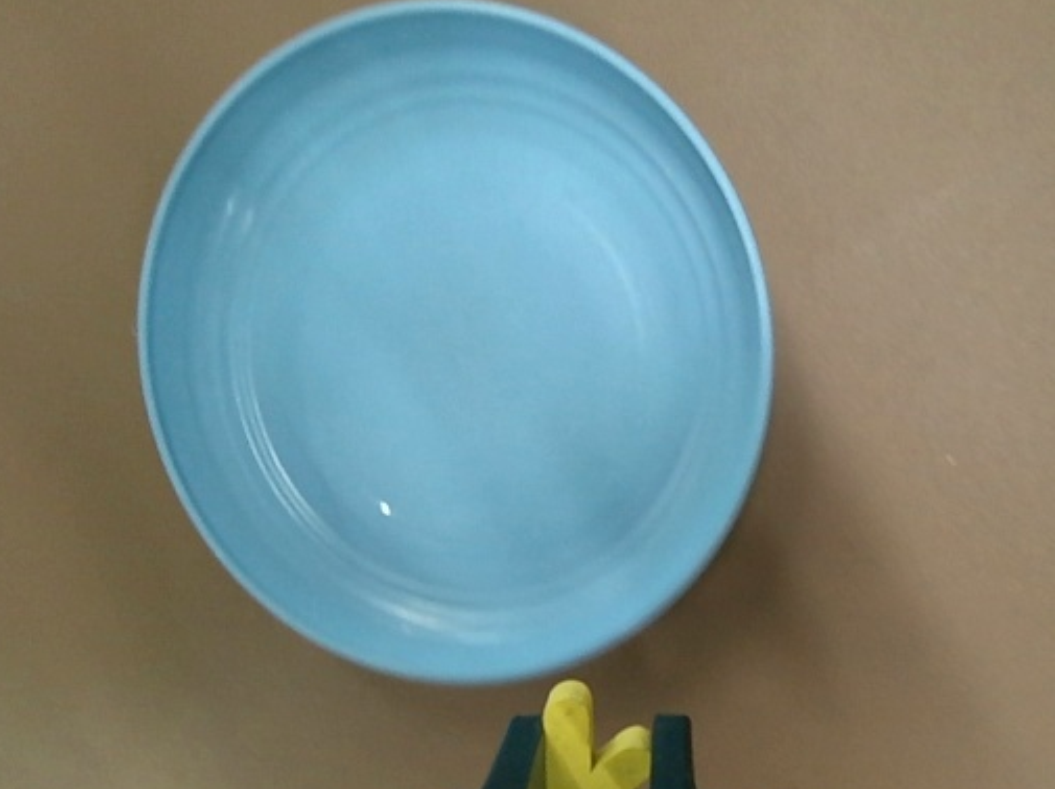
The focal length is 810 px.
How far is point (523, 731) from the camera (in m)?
0.152
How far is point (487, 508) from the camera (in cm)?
26.2
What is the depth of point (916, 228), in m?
0.232
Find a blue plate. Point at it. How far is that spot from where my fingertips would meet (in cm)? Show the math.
Where the fingertips would meet: pixel (597, 763), depth ≈ 16.4 cm
Blue plate: pixel (454, 335), depth ≈ 25.7 cm
Forward = object depth - fingertip depth = 25.7 - 16.4 = 9.3 cm
Right of the fingertips ≈ -5.1 cm
Down from the fingertips ≈ -10.1 cm
Total distance = √(forward² + right² + down²) = √(9.3² + (-5.1)² + (-10.1)²) = 14.6 cm
